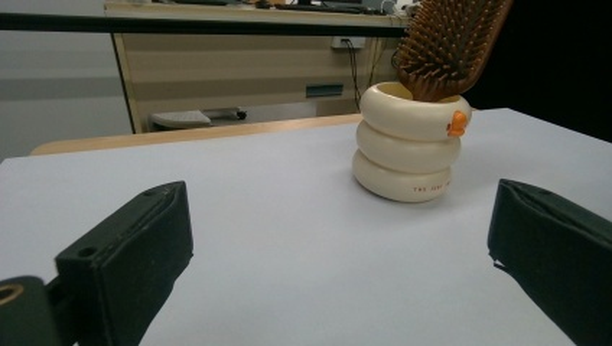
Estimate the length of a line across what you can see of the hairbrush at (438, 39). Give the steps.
Actual size ≈ 8.0 cm
Edges: (408, 27), (485, 60)
Size in pixels = √((485 − 408)² + (60 − 27)²) = 84 px
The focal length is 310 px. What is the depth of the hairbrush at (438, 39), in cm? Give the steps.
Distance from the camera = focal length × actual size ÷ size in pixels = 310 × 8.0 ÷ 84 = 29.5 cm
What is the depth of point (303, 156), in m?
0.387
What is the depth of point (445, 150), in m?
0.280
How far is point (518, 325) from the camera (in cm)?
19.3
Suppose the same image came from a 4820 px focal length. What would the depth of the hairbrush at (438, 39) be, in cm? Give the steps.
Distance from the camera = focal length × actual size ÷ size in pixels = 4820 × 8.0 ÷ 84 = 459.0 cm
